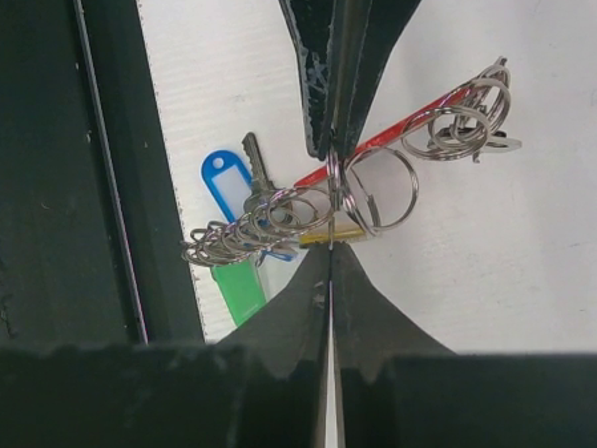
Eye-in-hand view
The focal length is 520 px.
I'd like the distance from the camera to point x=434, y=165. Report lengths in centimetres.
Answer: 26.5 centimetres
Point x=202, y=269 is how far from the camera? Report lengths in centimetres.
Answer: 27.6 centimetres
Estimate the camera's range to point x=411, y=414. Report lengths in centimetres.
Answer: 3.1 centimetres
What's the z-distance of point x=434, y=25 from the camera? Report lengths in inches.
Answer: 10.5 inches
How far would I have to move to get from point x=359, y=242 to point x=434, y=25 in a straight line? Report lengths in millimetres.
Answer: 122 millimetres
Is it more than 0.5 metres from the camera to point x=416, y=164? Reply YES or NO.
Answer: NO
